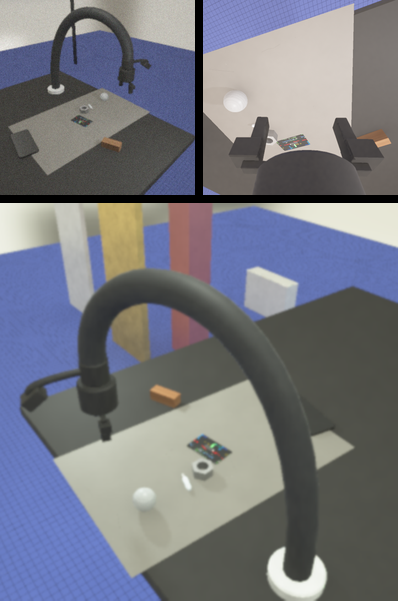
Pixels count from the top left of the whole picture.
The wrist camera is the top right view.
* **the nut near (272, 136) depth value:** 0.291 m
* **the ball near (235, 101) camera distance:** 0.199 m
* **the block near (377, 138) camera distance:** 0.307 m
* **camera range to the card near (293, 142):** 0.341 m
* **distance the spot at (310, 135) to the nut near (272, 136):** 0.100 m
